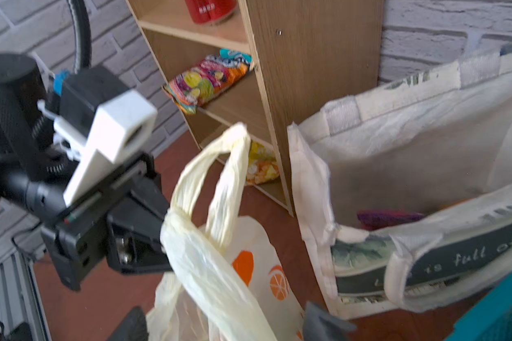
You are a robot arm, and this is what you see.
- Would the NumPy slice img[:, :img.shape[1] // 2] include the purple packet at column 387, row 216?
- No.
- A person stands in front of the camera, facing it. Which of their hands, right or left, is nearer to the purple packet at column 387, row 216?
- Left.
- Rotating the picture 90 degrees counterclockwise, which would sit farther left, the purple packet at column 387, row 216 or the cream canvas tote at column 443, row 144?
- The cream canvas tote.
